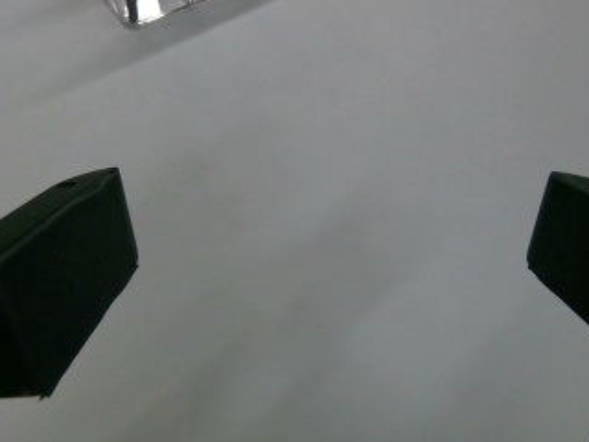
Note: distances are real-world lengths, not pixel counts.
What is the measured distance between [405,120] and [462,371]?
0.435ft

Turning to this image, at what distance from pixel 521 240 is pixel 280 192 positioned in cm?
12.1

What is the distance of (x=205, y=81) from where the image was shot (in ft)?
0.74

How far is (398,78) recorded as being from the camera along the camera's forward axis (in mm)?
236

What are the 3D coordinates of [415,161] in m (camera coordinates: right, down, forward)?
(0.064, -0.032, 0.209)

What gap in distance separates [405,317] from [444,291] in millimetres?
23

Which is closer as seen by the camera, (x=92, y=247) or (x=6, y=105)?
(x=92, y=247)

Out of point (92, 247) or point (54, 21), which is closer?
point (92, 247)

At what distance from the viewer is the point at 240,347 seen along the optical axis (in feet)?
0.53

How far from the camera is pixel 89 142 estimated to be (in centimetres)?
20.4

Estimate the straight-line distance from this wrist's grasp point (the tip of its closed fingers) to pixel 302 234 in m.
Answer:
0.08

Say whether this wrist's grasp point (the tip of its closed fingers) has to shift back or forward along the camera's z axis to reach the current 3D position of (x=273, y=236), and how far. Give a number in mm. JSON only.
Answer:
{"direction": "forward", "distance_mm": 78}

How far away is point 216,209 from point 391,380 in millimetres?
108

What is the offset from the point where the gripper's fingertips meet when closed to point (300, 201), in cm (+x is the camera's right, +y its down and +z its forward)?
(-0.6, -0.5, 8.7)

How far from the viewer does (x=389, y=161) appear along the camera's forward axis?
20.8 cm

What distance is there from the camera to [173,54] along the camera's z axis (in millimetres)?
235

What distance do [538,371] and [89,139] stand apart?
9.26 inches

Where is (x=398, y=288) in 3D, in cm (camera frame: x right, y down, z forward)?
(4.7, 3.0, 17.7)

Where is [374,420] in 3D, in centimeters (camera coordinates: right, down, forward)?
(3.1, 7.7, 15.3)

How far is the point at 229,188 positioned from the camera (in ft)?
0.64

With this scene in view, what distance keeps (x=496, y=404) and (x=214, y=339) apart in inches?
4.61

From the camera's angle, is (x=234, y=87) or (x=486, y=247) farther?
(x=234, y=87)

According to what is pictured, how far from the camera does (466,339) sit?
169mm

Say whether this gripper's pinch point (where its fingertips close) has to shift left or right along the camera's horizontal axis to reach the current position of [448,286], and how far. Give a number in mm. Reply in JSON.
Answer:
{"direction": "right", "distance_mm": 61}

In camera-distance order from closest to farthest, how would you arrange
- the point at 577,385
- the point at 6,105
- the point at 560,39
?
the point at 577,385
the point at 6,105
the point at 560,39

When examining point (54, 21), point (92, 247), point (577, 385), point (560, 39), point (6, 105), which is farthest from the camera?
point (560, 39)

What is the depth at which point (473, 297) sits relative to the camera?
177 millimetres
